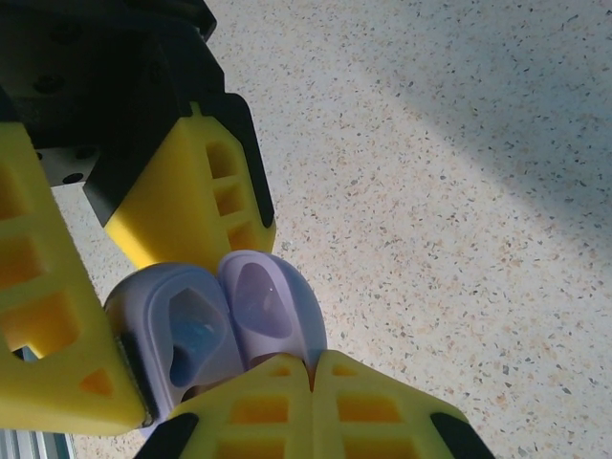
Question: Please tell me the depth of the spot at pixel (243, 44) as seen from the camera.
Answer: From the viewpoint of this photo, the spot at pixel (243, 44) is 378 mm away.

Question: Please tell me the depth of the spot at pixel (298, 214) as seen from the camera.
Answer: From the viewpoint of this photo, the spot at pixel (298, 214) is 294 mm away.

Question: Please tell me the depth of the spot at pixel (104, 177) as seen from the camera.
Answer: From the viewpoint of this photo, the spot at pixel (104, 177) is 118 mm away.

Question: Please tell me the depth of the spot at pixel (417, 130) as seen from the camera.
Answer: From the viewpoint of this photo, the spot at pixel (417, 130) is 265 mm away.

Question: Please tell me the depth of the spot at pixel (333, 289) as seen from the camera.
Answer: From the viewpoint of this photo, the spot at pixel (333, 289) is 264 mm away.

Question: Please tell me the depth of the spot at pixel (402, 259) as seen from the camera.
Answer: From the viewpoint of this photo, the spot at pixel (402, 259) is 247 mm away.

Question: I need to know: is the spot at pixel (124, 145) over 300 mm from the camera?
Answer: nope

